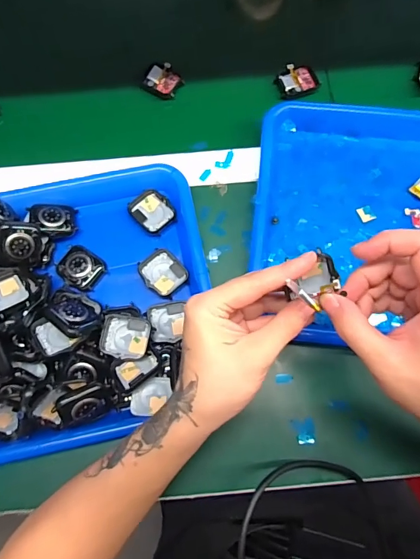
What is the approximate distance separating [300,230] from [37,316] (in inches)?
10.33

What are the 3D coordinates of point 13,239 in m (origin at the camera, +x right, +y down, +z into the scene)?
(-0.180, -0.037, 0.354)

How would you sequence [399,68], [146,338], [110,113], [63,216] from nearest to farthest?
[146,338] → [63,216] → [399,68] → [110,113]

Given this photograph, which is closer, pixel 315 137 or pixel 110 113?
pixel 315 137

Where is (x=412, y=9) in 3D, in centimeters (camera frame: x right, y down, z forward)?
(63.8, -85.4, 124.8)

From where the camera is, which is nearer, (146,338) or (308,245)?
(146,338)

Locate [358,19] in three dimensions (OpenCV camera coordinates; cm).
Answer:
(50.4, -88.3, 133.7)

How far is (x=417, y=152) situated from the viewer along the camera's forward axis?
0.42 meters

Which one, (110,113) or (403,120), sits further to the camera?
(110,113)

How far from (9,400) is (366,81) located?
50.2 centimetres

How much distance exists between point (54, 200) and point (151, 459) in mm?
274

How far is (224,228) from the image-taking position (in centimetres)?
40.5

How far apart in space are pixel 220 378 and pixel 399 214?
0.895 ft

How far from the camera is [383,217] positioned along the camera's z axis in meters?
0.40

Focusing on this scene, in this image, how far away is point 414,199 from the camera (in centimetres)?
40.4

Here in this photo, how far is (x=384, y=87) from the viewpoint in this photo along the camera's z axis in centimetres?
46.3

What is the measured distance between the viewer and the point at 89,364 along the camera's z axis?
0.34m

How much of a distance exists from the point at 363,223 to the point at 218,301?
0.22 metres

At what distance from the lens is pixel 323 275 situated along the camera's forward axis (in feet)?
0.92

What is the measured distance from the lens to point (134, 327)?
35.2 centimetres

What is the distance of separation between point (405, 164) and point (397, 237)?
0.730 feet

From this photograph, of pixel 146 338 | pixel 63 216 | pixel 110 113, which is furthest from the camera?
pixel 110 113

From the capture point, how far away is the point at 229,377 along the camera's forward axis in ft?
0.84
